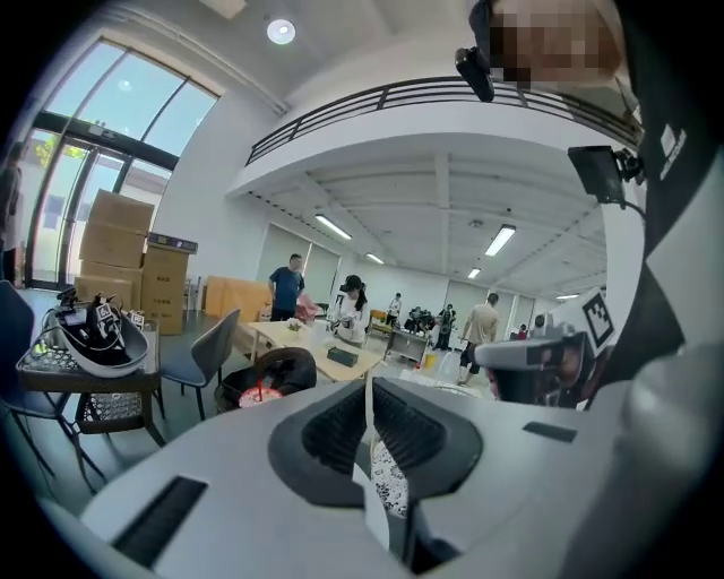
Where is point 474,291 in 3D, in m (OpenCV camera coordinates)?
(3.356, 0.004, 4.660)

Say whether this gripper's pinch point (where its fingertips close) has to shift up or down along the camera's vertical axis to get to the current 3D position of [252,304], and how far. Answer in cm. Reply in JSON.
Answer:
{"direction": "down", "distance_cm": 27.0}

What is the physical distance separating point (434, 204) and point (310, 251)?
12.861ft

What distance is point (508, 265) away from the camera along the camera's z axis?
352.1 cm

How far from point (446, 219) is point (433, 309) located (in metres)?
3.05

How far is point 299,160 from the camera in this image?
5.104 ft

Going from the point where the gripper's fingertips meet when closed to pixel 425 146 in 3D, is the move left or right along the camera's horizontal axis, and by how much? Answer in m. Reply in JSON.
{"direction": "right", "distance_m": 0.487}

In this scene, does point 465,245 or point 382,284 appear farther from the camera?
point 382,284

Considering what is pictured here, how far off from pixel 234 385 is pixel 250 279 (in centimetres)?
355.7

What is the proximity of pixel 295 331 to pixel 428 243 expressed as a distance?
3.50m

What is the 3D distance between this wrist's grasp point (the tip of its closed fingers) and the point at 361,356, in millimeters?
1655

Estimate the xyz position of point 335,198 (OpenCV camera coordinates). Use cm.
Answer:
(-52.4, -168.2, 283.6)

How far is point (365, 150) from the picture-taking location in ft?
4.25

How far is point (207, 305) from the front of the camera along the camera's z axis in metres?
2.65

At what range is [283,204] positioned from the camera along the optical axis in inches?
136.02

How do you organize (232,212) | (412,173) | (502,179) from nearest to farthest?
1. (502,179)
2. (412,173)
3. (232,212)

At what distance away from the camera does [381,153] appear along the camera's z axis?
1.28 metres

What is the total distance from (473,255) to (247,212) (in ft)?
17.45

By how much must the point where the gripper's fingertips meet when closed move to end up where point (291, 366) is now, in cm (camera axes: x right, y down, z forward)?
(-43.0, 38.6, 78.1)

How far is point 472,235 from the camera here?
2796 mm

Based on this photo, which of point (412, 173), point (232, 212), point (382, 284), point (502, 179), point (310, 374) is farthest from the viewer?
point (382, 284)

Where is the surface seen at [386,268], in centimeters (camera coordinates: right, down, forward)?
(70.3, -72.2, 538.0)

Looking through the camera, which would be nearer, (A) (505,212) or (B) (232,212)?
(A) (505,212)

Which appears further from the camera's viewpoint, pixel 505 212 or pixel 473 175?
pixel 505 212

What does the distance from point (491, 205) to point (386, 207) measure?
156.2cm

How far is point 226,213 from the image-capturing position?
107.33 inches

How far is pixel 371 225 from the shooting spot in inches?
146.10
